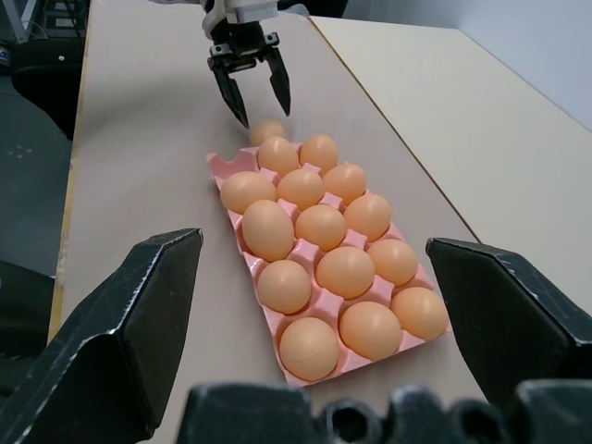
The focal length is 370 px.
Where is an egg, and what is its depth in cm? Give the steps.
Pixel: (371, 332)
Edges: (342, 315), (399, 344)
Span in pixels = √((399 - 342)² + (344 - 315)²) = 64 px
True span ≈ 4.2 cm
Distance = focal length · true span / span in pixels = 370 · 4.2 / 64 = 24.3 cm
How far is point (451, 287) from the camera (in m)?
0.09
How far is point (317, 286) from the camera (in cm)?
27.1
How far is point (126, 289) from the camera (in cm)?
6.4
